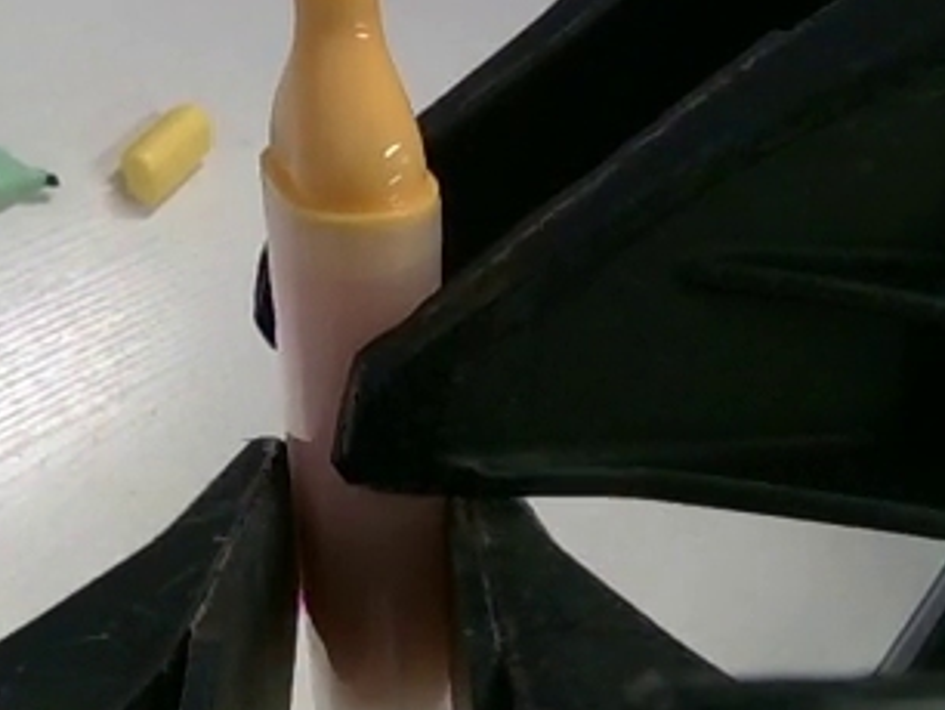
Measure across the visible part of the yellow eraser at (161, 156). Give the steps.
Real size ≈ 4.6 cm
Endpoints: (124, 194), (205, 113)
Size in pixels = √((205 - 124)² + (194 - 113)²) = 115 px
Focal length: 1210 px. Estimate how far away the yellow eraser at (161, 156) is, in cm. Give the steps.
Distance from the camera = focal length × real size / size in pixels = 1210 × 4.6 / 115 = 48.4 cm
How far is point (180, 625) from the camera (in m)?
0.088
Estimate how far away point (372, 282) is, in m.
0.112
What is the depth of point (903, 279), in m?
0.119
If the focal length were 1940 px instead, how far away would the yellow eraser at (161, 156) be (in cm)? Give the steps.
Distance from the camera = focal length × real size / size in pixels = 1940 × 4.6 / 115 = 77.6 cm
